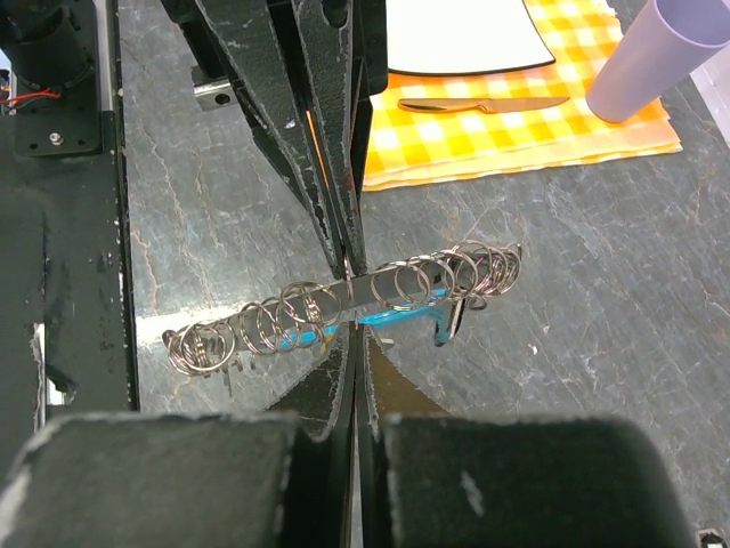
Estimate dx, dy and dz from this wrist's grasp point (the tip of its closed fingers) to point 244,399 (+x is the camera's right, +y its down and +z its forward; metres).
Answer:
(-0.096, 0.082, 0.220)

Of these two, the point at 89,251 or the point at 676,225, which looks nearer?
the point at 89,251

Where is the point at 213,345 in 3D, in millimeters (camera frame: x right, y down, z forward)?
(-59, 28, 176)

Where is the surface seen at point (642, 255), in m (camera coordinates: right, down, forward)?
(0.303, -0.021, 0.478)

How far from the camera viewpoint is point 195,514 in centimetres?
3.0

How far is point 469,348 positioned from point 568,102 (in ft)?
1.096

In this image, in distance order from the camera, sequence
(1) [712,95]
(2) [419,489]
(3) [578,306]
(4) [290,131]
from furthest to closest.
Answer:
1. (1) [712,95]
2. (3) [578,306]
3. (4) [290,131]
4. (2) [419,489]

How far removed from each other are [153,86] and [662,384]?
1.938ft

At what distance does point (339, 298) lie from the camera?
0.524 feet

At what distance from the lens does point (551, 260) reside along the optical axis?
0.458 m

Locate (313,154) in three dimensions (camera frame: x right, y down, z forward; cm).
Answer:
(-1.6, -3.8, 14.0)

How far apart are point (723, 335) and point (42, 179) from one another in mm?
687

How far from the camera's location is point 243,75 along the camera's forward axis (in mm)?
129

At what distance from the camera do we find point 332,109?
0.135 meters

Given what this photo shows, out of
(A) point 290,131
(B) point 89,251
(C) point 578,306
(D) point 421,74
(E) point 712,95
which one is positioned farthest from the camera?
(E) point 712,95

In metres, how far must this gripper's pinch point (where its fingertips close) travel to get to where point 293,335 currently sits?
0.039

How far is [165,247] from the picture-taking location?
0.402m

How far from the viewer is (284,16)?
126 millimetres

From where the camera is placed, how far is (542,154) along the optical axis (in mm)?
496

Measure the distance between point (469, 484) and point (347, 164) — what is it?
122 millimetres

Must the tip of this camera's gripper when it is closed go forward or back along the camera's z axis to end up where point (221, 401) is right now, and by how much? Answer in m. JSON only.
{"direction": "forward", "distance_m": 0.216}

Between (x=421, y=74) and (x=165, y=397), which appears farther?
(x=421, y=74)

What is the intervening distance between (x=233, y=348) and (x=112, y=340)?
0.833 ft

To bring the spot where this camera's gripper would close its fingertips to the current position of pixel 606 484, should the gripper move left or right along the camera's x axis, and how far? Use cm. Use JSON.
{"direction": "right", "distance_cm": 1.9}

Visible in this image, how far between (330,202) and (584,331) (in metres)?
0.379

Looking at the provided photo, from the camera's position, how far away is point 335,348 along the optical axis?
0.401ft

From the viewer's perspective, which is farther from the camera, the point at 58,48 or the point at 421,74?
the point at 421,74
